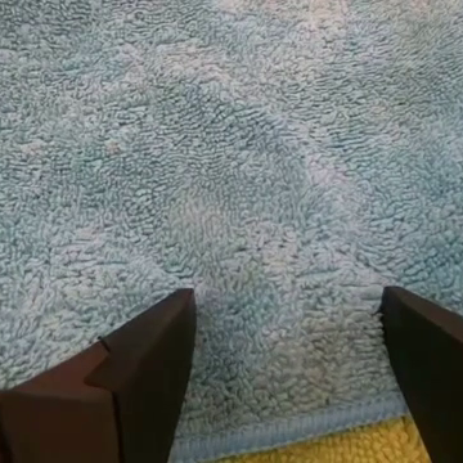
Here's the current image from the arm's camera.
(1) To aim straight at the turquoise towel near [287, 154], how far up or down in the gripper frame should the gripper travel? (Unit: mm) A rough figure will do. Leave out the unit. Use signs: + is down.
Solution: -30
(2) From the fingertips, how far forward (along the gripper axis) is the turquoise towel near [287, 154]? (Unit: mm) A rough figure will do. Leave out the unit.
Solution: 46
